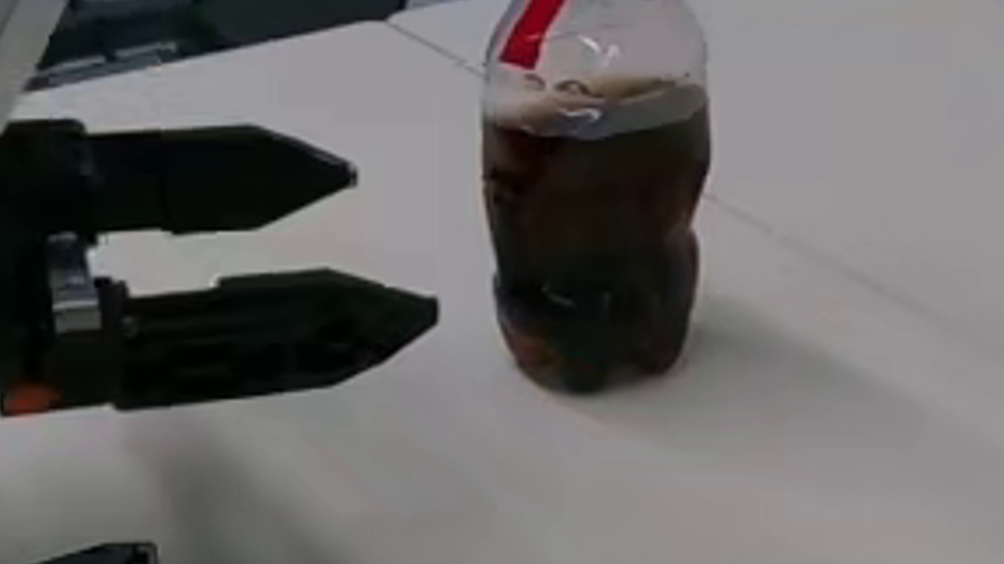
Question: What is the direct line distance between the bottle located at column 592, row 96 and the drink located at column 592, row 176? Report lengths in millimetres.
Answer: 21 millimetres

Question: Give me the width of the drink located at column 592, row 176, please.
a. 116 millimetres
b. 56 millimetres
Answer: b. 56 millimetres

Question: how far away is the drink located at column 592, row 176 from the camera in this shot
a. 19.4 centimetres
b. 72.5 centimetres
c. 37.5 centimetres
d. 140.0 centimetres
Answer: c. 37.5 centimetres

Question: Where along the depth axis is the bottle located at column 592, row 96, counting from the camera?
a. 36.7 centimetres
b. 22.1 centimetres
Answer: a. 36.7 centimetres

